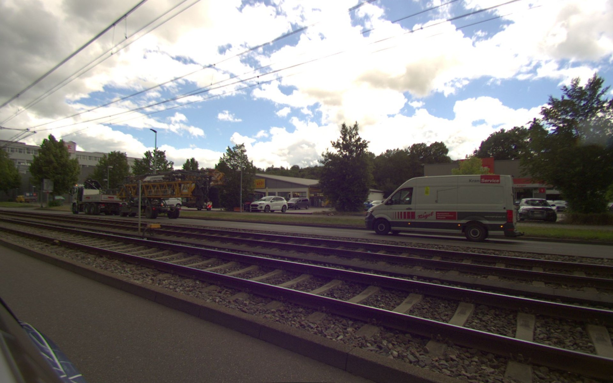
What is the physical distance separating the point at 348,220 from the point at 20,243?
16.0m

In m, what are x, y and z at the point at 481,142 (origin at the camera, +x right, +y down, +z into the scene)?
(43.22, -11.25, 76.61)

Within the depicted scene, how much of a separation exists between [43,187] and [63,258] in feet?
189

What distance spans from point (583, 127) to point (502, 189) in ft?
34.5

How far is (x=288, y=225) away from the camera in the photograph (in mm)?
20572

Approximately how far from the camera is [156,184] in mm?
25580

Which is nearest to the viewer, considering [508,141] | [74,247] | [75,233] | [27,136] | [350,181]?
[74,247]

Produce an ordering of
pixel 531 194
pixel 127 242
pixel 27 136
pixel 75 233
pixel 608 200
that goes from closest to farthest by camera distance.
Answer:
pixel 127 242
pixel 531 194
pixel 75 233
pixel 608 200
pixel 27 136

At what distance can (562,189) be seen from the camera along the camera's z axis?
1866 cm

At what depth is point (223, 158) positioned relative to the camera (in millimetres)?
35268

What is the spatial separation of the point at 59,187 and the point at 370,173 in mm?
53695

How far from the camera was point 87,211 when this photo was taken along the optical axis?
104ft

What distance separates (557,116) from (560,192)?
4844 mm

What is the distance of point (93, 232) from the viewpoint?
13.4 meters

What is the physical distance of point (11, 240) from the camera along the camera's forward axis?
34.7ft

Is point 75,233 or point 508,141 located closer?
point 75,233

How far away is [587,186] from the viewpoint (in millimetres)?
17037

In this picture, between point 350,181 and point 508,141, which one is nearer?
point 350,181

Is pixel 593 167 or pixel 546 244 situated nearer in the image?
pixel 546 244

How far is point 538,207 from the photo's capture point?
10927 millimetres

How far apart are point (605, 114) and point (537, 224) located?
10.6 meters

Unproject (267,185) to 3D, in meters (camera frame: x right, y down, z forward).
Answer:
(-7.23, -0.98, 67.83)

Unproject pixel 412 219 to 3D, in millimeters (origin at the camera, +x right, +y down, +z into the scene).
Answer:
(4586, 1147, 13120)
